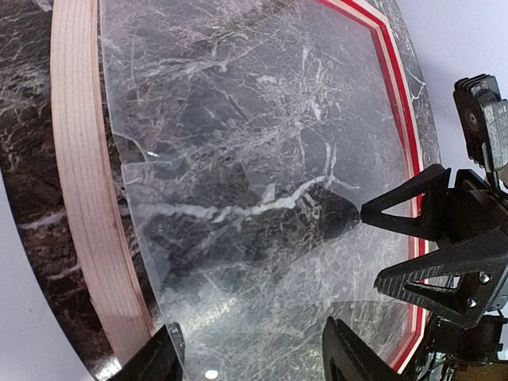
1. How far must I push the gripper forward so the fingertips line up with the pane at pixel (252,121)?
0.085 metres
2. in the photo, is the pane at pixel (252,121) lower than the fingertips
no
